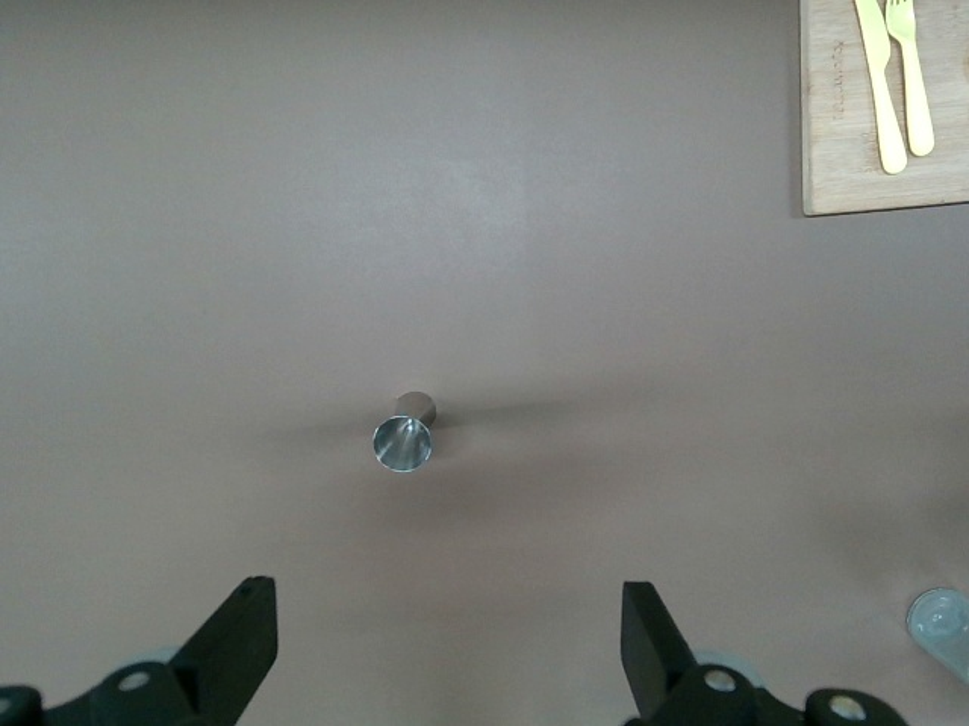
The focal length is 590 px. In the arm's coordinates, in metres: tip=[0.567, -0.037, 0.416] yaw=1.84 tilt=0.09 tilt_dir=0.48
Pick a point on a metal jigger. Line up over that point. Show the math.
Metal jigger: at (401, 439)
Where the gripper would land: (471, 355)
Error right in the picture ≈ -0.058 m
Error up in the picture ≈ -0.053 m
Picture right, in the arm's axes = (cos(yaw), sin(yaw)) = (cos(1.84), sin(1.84)) = (-0.266, 0.964)
Picture up, in the arm's axes = (-sin(yaw), cos(yaw)) = (-0.964, -0.266)
Move = error right × picture right + error up × picture up = -0.058 × (-0.266, 0.964) + (-0.053) × (-0.964, -0.266) = (0.067, -0.042) m
Target = tip + move = (0.567, -0.037) + (0.067, -0.042) = (0.634, -0.079) m
Length of the move = √(0.067² + (-0.042)²) = 0.079 m
Already lined up (within 0.02 m)? 0.079 ≥ 0.02, so no
